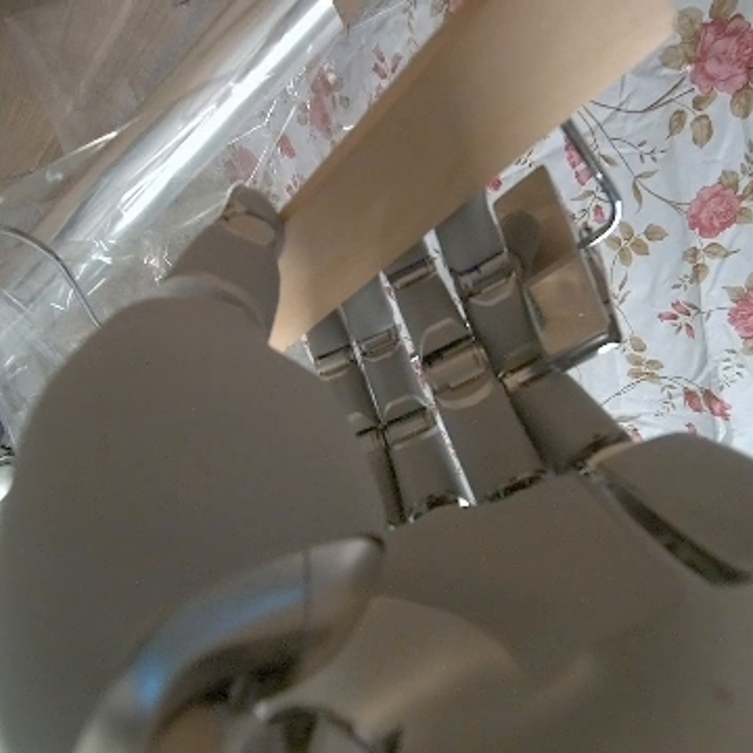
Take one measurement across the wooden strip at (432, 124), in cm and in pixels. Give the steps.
True size ~ 3.0 cm
Edge pixels: (396, 80), (484, 187)
Size in pixels = sqrt((484 - 396)**2 + (187 - 80)**2) = 139 px
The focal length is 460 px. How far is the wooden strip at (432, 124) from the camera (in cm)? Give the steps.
Depth = focal length * true size / size in pixels = 460 * 3.0 / 139 = 9.9 cm
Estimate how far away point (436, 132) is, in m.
0.103
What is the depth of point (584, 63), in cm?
9.6
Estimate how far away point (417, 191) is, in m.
0.112
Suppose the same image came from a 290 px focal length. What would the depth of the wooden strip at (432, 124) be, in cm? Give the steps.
Depth = focal length * true size / size in pixels = 290 * 3.0 / 139 = 6.3 cm
